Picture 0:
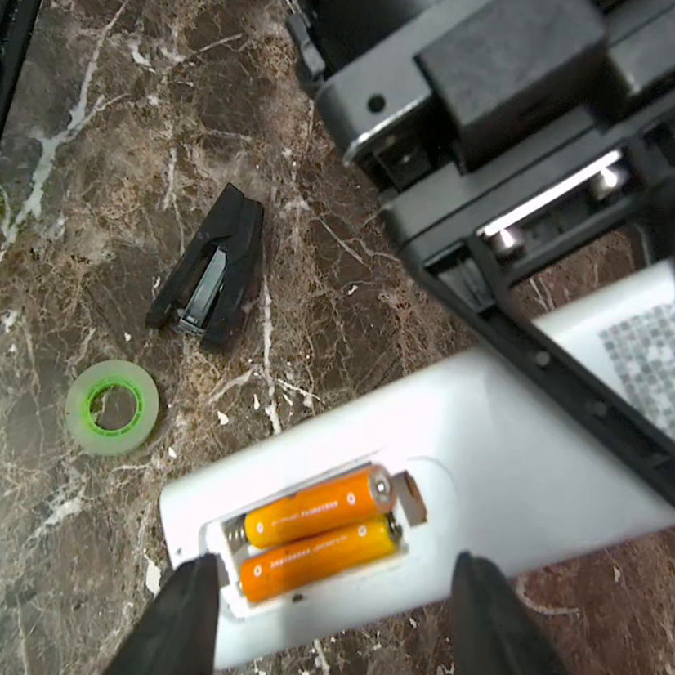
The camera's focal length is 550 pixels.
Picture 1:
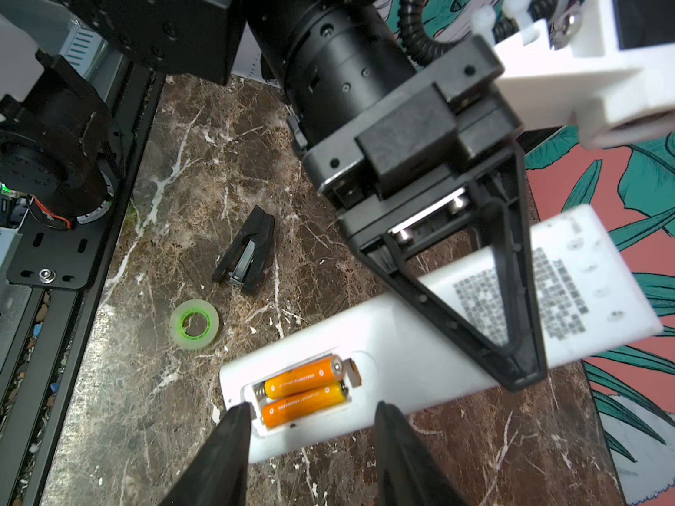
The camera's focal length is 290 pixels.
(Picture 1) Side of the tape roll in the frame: left.
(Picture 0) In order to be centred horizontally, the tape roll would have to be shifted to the right.
